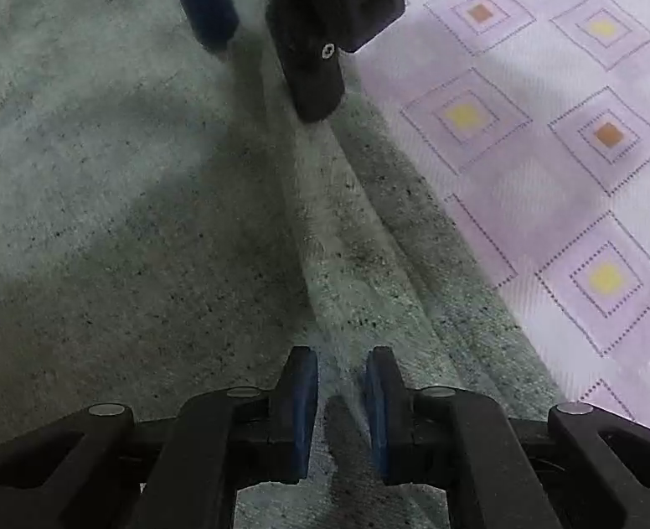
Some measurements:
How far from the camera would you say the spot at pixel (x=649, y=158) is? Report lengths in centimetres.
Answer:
roughly 20.8 cm
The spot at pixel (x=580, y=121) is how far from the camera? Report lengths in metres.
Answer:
roughly 0.217 m
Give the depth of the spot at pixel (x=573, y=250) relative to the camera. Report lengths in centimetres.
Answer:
roughly 19.6 cm
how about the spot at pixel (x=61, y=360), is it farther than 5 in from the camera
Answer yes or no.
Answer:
yes
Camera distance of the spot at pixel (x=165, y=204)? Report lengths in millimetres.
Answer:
roughly 187 mm
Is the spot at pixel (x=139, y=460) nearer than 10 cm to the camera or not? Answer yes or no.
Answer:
yes
